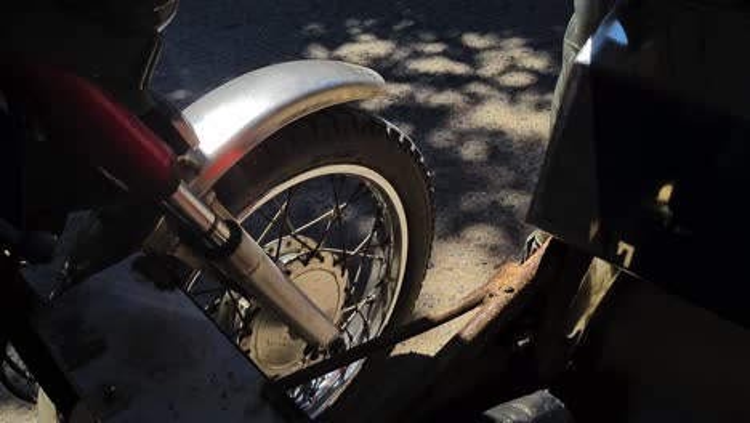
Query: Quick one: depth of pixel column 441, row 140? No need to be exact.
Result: approx. 3.6 metres
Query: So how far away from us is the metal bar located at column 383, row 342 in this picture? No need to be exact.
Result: approx. 2.1 metres
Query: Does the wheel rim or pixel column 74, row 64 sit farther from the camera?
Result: the wheel rim
